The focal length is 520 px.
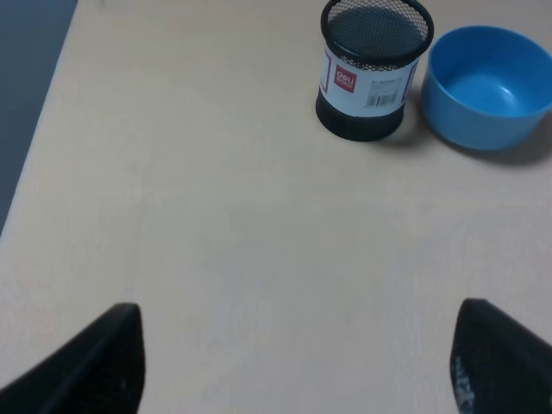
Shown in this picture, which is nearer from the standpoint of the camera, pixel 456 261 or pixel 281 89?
pixel 456 261

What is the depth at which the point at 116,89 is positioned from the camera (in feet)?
1.63

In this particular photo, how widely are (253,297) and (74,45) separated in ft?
1.07

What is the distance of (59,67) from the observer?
0.51m

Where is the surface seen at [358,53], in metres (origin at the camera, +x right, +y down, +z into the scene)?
(0.062, -0.112, 0.391)

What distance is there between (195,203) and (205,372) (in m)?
0.14

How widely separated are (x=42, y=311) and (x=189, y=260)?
107 millimetres

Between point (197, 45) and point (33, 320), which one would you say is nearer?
point (33, 320)

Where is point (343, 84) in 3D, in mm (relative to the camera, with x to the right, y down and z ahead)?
(54, -95, 418)

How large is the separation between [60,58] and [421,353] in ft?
1.40

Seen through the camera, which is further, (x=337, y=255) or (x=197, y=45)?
(x=197, y=45)

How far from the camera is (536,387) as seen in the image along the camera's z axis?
0.08m

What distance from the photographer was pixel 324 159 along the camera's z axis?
0.45 m

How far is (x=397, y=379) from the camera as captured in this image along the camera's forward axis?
0.35 m

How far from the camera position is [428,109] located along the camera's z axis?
458mm

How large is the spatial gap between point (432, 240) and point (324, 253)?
8.4 cm

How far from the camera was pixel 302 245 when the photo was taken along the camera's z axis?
0.40 metres

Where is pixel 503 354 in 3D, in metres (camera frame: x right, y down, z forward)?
(0.039, 0.026, 0.091)

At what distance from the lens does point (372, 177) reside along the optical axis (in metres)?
0.44

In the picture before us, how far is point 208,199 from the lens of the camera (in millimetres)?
427

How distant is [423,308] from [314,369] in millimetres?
90
